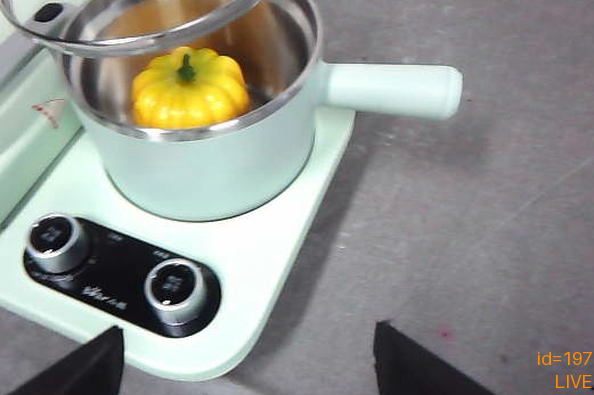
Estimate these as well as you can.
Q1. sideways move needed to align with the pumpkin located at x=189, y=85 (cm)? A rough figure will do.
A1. Left 4 centimetres.

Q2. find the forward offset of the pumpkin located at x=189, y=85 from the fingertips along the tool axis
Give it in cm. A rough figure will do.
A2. 24 centimetres.

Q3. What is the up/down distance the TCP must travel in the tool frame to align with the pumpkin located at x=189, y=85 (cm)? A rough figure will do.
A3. Up 3 centimetres.

